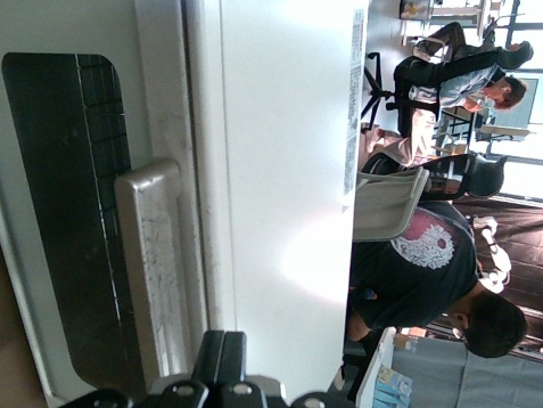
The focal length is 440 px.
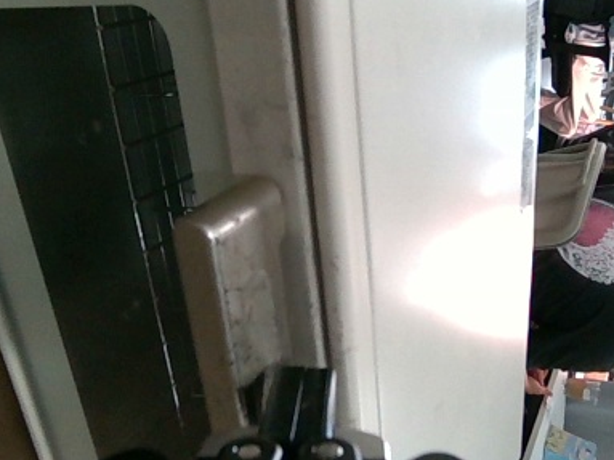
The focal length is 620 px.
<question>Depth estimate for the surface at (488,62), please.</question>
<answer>219mm</answer>
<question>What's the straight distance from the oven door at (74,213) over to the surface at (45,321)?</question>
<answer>50mm</answer>
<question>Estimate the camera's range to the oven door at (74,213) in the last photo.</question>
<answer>261mm</answer>
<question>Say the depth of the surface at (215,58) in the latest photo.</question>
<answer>147mm</answer>
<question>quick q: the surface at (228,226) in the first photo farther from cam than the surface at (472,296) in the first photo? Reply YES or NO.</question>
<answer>NO</answer>
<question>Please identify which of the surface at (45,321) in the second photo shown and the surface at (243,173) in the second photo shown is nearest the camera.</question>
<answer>the surface at (243,173) in the second photo shown</answer>
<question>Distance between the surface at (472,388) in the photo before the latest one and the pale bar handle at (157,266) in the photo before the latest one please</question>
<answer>2587mm</answer>
